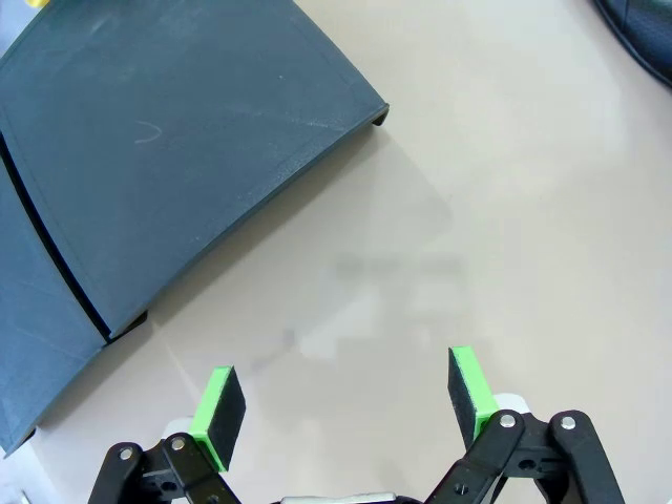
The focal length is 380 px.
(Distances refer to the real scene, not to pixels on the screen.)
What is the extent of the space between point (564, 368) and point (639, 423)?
0.299 ft

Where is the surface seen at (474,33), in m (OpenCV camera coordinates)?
(0.108, -0.176, 0.250)

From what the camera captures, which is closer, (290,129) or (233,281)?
(290,129)

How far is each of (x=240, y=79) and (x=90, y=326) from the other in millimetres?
178

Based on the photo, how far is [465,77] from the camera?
0.248 metres

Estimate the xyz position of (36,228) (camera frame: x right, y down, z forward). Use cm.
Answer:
(-20.5, -2.0, 20.2)

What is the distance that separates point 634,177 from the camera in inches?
8.65

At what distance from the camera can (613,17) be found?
21.5 centimetres

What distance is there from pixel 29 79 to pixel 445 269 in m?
0.327

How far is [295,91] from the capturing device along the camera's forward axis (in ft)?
0.632

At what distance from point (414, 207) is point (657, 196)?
0.197 m

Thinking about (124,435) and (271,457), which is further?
(124,435)

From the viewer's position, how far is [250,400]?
251 mm

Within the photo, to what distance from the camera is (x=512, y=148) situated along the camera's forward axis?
0.781ft

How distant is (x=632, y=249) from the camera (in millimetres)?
216

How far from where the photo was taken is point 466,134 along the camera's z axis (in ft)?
0.802

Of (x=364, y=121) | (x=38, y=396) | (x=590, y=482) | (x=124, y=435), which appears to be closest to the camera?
(x=590, y=482)

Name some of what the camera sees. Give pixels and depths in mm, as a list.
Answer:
- black stand (180, 138): 196 mm
